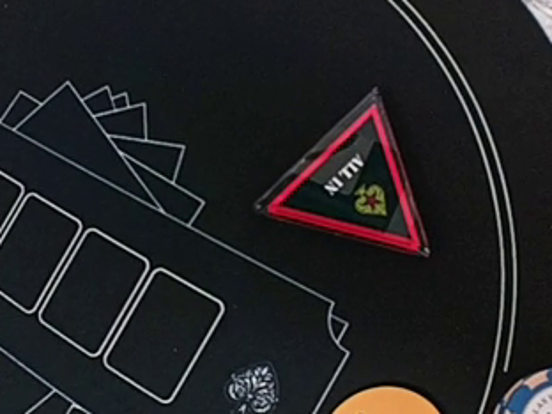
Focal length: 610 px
Query: What's the camera depth reading for the surface at (464, 126)? Answer in a sentence.
Result: It's about 9.5 in away.
Query: How far is the surface at (193, 329) from me, looking through this camera? Answer in a sentence.
Result: That's 9.1 in.
Query: Measure the straight-line distance from the surface at (535, 9) to the surface at (85, 397). Tell me briefly.
Result: Straight line: 10.1 in.
Query: Depth of the surface at (200, 183) from the viewer? Tell me briefly.
Result: 9.8 in.
Query: Depth estimate for the surface at (193, 117), please. Answer in a sentence.
Result: I'd estimate 10.1 in.
